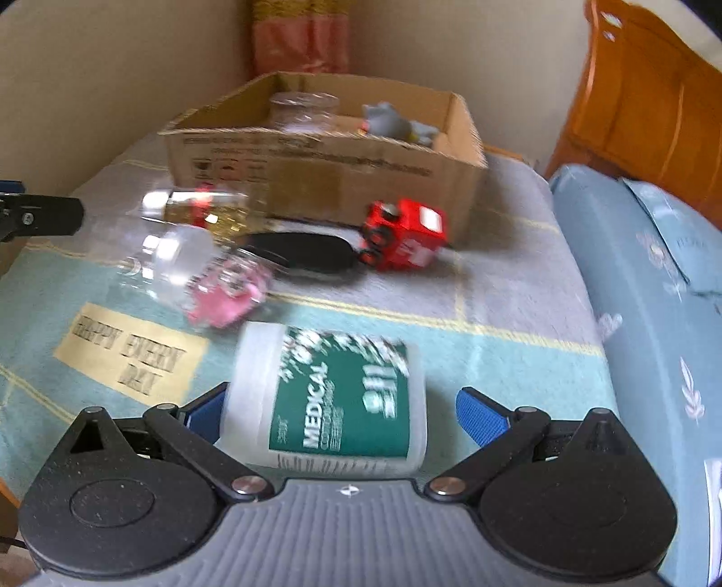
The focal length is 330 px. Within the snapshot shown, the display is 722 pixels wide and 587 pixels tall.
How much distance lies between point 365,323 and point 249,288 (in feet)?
0.242

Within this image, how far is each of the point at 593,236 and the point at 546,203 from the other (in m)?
0.396

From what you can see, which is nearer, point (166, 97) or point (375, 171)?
point (375, 171)

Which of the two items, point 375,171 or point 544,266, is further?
point 544,266

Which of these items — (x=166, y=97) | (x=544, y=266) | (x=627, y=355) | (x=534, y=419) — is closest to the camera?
(x=534, y=419)

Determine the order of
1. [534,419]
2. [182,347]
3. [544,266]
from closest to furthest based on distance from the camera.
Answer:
[534,419]
[182,347]
[544,266]

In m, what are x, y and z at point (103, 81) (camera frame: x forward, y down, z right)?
(0.306, -0.336, -0.363)

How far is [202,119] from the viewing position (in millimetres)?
257

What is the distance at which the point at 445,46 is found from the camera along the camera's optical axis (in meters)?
0.760

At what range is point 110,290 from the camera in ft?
0.681

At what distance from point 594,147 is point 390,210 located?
3.056 feet

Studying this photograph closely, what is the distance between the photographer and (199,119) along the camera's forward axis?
0.253 metres

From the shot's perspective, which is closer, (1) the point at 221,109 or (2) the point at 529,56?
(1) the point at 221,109

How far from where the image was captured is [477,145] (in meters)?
0.224

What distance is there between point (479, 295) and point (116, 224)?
1.053 ft

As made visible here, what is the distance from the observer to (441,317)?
216 mm

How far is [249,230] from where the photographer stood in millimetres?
226

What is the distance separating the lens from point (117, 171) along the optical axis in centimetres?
31.1

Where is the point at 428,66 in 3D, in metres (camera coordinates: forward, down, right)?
(0.826, -0.753, 0.246)

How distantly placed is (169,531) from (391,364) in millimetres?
96

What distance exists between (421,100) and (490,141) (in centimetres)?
77.1

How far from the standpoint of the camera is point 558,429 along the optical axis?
3.08 inches

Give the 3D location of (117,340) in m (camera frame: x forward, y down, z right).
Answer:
(0.183, 0.021, -0.153)
